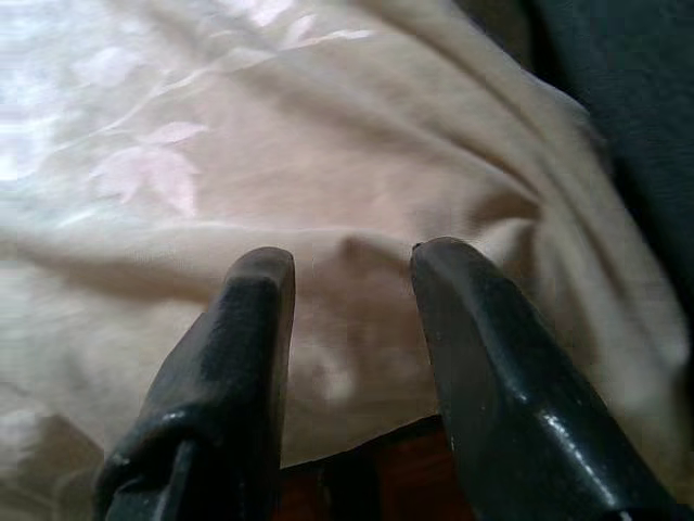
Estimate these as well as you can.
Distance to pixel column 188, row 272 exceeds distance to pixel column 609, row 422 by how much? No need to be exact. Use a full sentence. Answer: Pixel column 188, row 272 is farther from the camera than pixel column 609, row 422 by 3in.
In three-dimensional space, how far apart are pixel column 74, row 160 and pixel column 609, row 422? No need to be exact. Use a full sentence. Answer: The 3D distance between pixel column 74, row 160 and pixel column 609, row 422 comes to 7in.
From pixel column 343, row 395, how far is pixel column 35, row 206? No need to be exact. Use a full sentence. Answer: The segment joining pixel column 343, row 395 and pixel column 35, row 206 has a length of 5in.
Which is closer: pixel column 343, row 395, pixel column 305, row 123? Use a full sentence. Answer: In this photo, of pixel column 343, row 395 and pixel column 305, row 123, the one closer to the camera is pixel column 343, row 395.
